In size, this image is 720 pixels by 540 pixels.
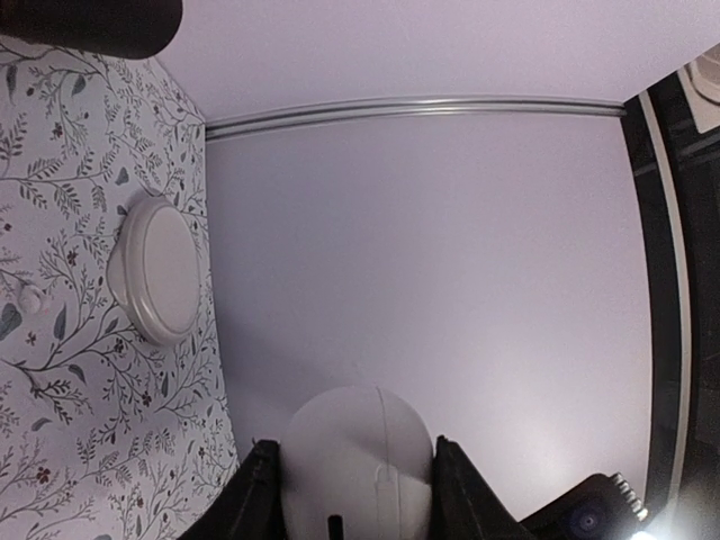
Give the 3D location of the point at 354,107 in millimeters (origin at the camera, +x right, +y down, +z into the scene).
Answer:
(-4, -303, 697)

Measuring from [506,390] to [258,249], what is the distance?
550mm

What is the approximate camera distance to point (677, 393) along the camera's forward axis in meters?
1.699

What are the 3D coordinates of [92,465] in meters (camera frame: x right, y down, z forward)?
(-0.228, 0.173, 0.246)

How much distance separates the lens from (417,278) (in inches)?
27.42

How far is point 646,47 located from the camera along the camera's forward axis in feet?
1.546

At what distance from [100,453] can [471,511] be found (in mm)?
343

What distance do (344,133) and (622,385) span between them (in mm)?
814

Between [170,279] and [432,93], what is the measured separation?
1.897 feet

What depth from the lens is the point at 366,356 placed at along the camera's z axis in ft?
2.246

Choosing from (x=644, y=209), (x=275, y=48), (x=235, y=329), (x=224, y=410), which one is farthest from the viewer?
(x=644, y=209)

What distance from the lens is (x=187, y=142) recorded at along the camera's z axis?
22.16 inches

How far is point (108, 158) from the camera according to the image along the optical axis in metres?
0.337

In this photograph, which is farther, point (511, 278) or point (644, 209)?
point (644, 209)

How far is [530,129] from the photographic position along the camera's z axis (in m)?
0.723

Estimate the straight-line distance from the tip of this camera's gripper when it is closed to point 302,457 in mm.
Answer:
18

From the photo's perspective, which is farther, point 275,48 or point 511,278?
point 511,278

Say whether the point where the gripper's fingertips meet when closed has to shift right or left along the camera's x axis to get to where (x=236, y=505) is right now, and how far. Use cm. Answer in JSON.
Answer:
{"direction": "left", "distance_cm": 2.4}

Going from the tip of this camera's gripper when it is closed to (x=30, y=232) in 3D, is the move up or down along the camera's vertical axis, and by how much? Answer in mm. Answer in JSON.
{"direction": "up", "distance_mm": 77}

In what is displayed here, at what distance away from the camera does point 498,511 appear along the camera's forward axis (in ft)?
0.199

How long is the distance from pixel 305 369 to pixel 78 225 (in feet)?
1.583

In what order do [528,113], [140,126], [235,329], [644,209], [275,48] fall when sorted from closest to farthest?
[140,126]
[275,48]
[235,329]
[528,113]
[644,209]

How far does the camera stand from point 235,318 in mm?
681

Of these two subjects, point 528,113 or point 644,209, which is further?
point 644,209

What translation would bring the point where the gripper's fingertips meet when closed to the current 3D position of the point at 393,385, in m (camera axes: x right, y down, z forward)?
(0.066, 0.170, 0.588)

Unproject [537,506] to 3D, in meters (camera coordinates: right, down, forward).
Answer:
(0.402, 0.540, 0.675)

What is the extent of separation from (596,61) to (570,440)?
76.8 centimetres
